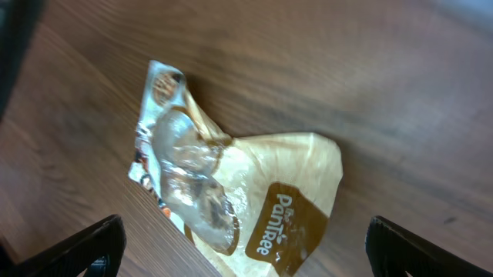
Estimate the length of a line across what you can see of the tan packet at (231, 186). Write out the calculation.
Physical size ≈ 20.3 cm
Endpoints: (135, 142), (325, 230)
Apparent size = √((325 − 135)² + (230 − 142)²) = 209 px
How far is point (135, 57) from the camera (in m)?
0.301
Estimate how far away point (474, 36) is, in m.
0.179
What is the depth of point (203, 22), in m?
0.265
